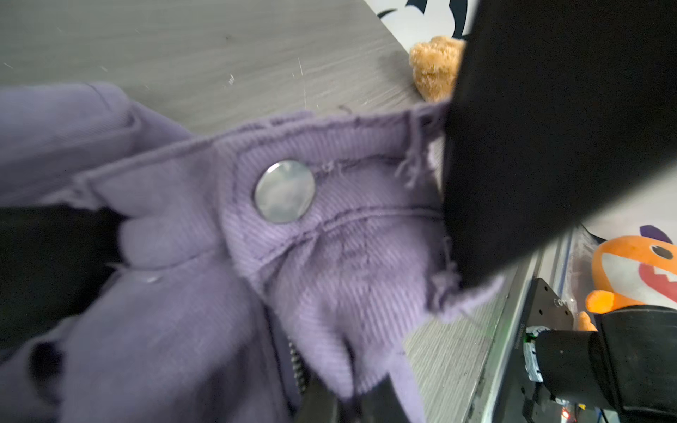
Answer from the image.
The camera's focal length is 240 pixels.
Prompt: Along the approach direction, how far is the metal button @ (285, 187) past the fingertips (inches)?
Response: approximately 0.5 inches

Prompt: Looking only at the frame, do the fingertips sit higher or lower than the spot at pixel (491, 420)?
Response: higher

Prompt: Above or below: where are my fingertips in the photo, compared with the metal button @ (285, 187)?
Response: below

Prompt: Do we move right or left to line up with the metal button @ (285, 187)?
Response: left

